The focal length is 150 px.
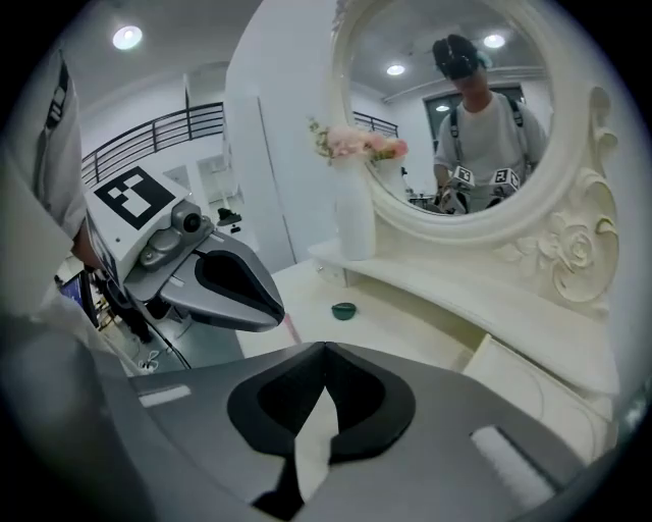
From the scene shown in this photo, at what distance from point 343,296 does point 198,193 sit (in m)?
3.368

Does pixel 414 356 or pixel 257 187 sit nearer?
pixel 414 356

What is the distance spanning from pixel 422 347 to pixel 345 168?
383 millimetres

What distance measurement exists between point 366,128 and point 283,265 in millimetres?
1046

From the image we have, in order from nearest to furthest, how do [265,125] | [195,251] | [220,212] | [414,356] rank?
[195,251] → [414,356] → [265,125] → [220,212]

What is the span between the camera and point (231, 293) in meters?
0.115

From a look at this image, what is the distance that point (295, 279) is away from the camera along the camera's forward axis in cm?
52.5

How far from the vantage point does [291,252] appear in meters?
1.184

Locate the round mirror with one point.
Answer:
[520, 122]

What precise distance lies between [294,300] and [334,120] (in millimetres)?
459

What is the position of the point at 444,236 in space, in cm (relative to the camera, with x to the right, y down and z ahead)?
(22.5, -5.2, 24.9)

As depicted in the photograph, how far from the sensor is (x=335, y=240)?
0.540 m

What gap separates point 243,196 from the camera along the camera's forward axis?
90.1cm

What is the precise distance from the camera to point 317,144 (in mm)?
307

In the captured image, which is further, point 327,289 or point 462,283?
point 327,289

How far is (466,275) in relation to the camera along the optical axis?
22.1cm

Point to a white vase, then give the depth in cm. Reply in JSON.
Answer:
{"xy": [354, 218], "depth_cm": 35.0}

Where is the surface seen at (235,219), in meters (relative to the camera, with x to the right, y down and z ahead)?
(-1.394, -0.672, 2.122)

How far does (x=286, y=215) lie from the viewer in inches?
39.13
